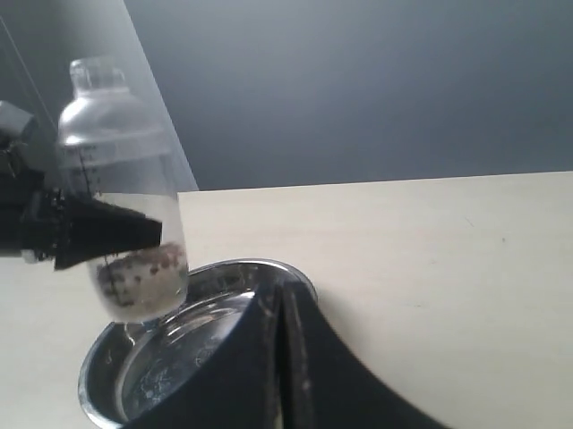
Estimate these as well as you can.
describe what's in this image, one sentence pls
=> A black robotic hand holds a clear plastic bottle near a shiny metal bowl on a pale table, with a dark gripper part in the foreground and a grey wall behind.
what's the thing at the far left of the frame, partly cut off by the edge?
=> It's a black robotic hand with grey fingertips.
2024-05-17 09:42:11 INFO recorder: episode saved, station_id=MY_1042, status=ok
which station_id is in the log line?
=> MY_1042
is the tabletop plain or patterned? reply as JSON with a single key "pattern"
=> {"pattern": "plain"}
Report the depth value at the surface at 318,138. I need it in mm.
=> 994
